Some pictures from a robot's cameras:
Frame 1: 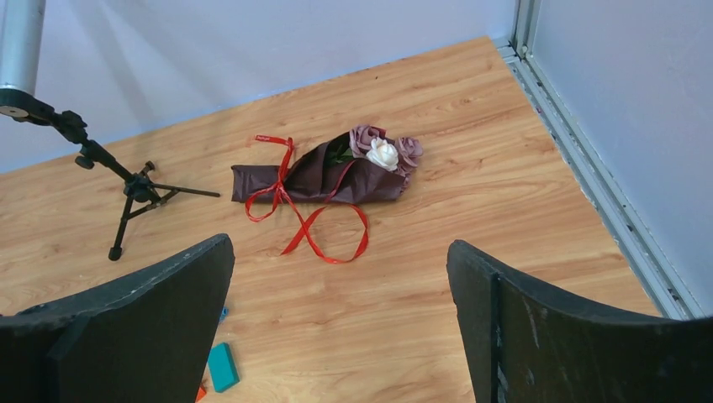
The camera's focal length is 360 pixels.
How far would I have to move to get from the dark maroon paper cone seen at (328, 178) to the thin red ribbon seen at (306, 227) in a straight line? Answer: Roughly 7.8 cm
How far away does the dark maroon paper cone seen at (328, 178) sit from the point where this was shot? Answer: Roughly 49.0 cm
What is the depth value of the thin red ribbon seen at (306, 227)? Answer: Roughly 51.2 cm
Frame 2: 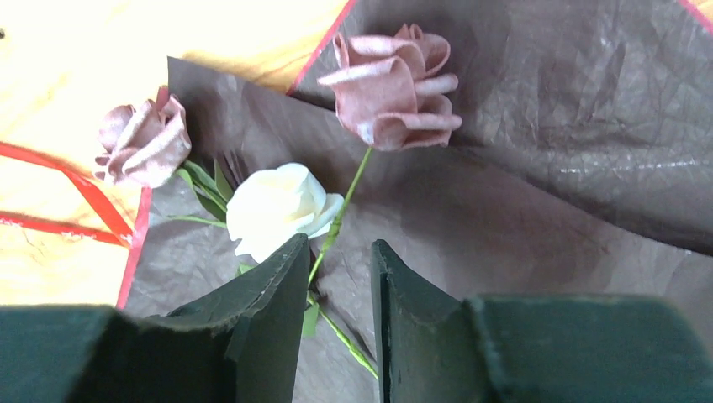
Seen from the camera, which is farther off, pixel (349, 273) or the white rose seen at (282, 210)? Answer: Pixel (349, 273)
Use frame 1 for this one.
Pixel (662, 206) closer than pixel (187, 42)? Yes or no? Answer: Yes
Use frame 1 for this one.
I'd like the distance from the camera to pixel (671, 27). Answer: Roughly 34.9 cm
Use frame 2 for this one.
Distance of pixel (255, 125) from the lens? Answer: Roughly 16.8 cm
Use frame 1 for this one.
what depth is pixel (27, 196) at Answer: Roughly 71.0 cm
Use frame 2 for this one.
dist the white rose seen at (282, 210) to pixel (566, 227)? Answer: Roughly 11.3 cm
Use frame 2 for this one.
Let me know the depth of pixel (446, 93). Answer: Roughly 14.3 cm
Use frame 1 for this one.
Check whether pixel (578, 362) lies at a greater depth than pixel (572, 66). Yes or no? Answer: No
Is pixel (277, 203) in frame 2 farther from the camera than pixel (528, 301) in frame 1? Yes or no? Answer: Yes
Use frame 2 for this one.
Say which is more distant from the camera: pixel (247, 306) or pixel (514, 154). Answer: Pixel (514, 154)
